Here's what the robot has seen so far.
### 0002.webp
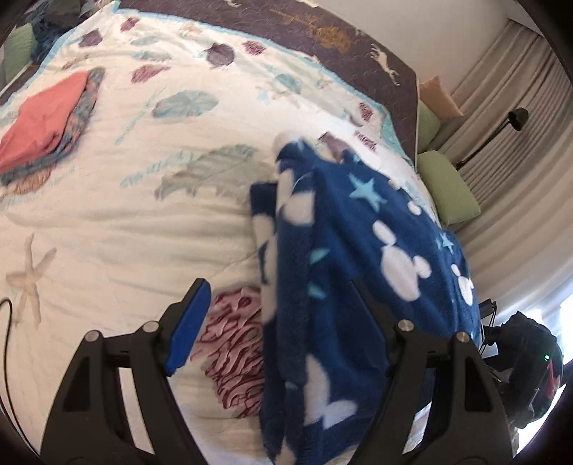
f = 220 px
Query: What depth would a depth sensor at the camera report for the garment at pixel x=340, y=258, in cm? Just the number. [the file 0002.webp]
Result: 13.2
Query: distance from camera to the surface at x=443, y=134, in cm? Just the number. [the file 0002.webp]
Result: 118.9
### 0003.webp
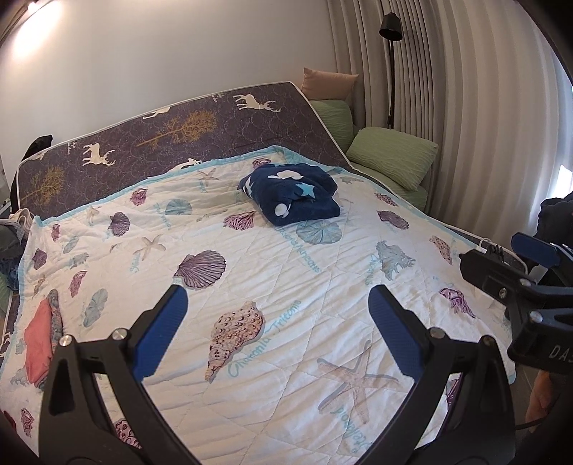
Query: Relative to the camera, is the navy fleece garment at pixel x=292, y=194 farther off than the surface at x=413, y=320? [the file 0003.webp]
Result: Yes.
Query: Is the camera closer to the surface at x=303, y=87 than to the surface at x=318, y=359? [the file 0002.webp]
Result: No.
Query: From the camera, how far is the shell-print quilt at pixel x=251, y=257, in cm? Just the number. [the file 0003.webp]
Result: 42.9
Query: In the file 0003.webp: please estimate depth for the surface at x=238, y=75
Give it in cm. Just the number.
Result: 112.5
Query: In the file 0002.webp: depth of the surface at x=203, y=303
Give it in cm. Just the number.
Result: 9.7
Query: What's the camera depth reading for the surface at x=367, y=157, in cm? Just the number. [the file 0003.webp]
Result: 110.9
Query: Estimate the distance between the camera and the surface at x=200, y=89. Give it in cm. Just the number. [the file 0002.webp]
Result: 32.0
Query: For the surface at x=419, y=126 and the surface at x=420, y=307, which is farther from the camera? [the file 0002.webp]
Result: surface at x=419, y=126
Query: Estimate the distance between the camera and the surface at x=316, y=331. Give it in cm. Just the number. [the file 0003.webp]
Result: 28.2
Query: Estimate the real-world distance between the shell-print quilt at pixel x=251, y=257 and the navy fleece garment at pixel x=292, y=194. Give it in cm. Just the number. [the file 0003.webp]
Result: 17.2
